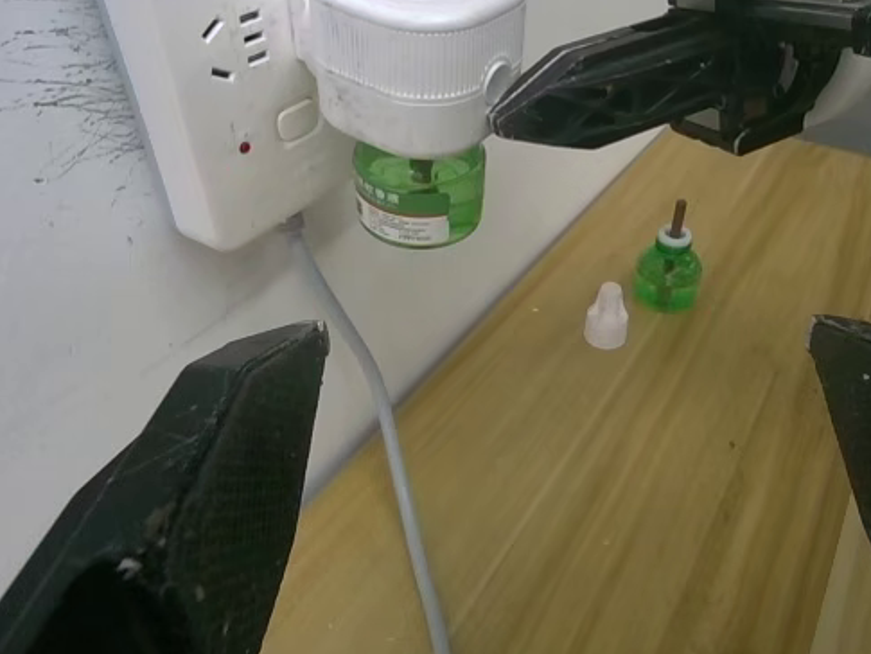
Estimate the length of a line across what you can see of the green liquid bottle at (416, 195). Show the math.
True size ≈ 3.9 cm
Edges: (357, 195), (483, 197)
Size in pixels = √((483 - 357)² + (197 - 195)²) = 126 px
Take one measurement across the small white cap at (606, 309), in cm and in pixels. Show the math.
True size ≈ 4.2 cm
Edges: (606, 282), (606, 349)
Size in pixels = 349 - 282 = 67 px
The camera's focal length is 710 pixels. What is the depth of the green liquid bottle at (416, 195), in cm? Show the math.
Depth = focal length · true size / size in pixels = 710 · 3.9 / 126 = 22.0 cm
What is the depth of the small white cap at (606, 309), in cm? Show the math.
Depth = focal length · true size / size in pixels = 710 · 4.2 / 67 = 44.5 cm
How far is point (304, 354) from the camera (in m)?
0.093
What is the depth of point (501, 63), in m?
0.190
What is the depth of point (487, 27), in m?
0.183
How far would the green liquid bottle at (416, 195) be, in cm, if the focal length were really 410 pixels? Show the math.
Depth = focal length · true size / size in pixels = 410 · 3.9 / 126 = 12.7 cm
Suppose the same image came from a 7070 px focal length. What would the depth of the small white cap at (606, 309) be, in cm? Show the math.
Depth = focal length · true size / size in pixels = 7070 · 4.2 / 67 = 443.2 cm
